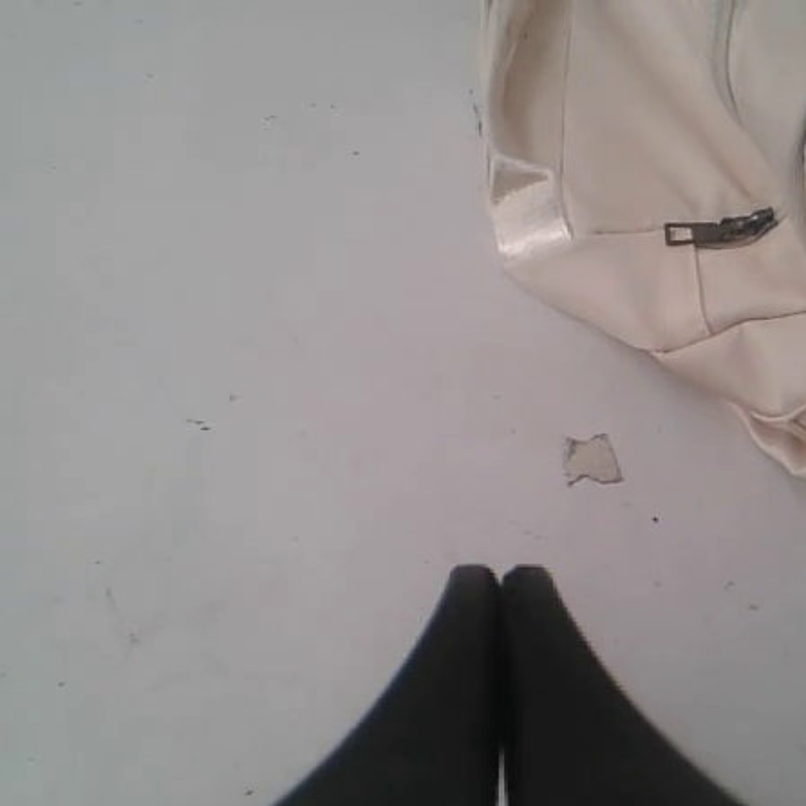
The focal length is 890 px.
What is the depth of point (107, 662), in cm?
25.6
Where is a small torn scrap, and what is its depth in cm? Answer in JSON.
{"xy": [588, 459], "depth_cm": 32.5}
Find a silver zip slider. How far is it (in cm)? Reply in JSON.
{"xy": [736, 230], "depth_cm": 33.7}
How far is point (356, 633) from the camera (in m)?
0.27
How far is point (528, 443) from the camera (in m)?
0.33
